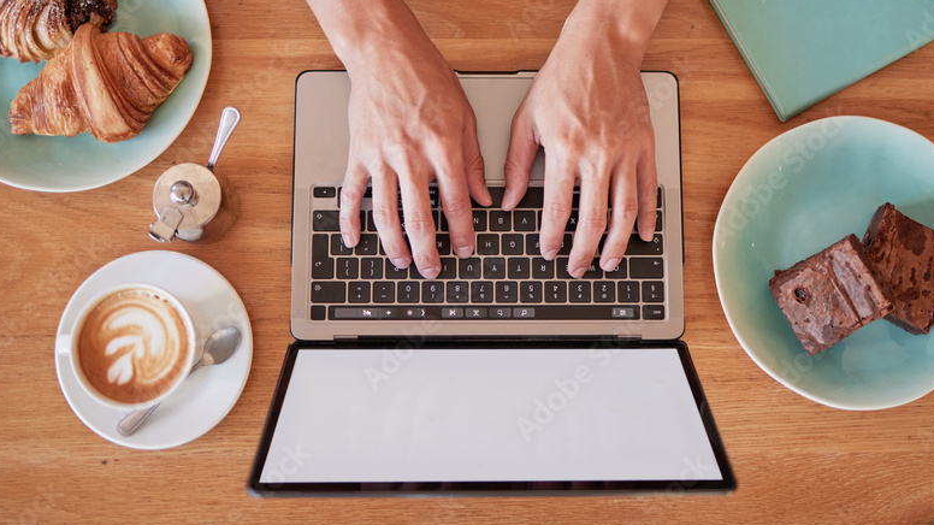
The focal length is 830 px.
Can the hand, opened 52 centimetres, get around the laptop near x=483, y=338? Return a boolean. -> True
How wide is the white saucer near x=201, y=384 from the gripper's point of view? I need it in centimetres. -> 15.2 centimetres.
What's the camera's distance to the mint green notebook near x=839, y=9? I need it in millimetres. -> 688 millimetres.
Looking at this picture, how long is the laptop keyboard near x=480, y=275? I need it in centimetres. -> 27.6 centimetres.
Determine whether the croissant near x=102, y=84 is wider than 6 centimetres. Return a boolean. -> True
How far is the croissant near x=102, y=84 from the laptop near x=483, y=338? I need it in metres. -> 0.353 metres.
